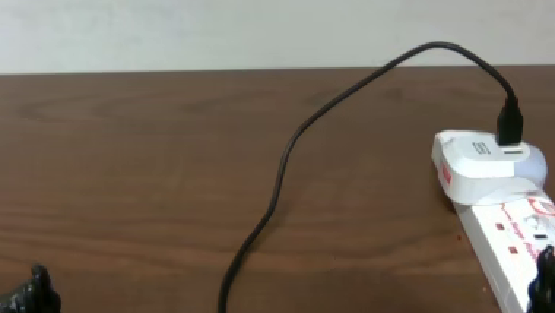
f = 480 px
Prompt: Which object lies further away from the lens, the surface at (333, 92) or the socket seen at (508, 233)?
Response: The surface at (333, 92)

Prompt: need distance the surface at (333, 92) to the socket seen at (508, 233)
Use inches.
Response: 11.4 in

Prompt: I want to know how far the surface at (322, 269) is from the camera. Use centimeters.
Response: 32.5 cm

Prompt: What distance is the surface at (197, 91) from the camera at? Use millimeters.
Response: 569 mm

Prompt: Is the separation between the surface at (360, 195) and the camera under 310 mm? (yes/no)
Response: No

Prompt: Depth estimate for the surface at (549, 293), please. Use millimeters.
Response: 85 mm

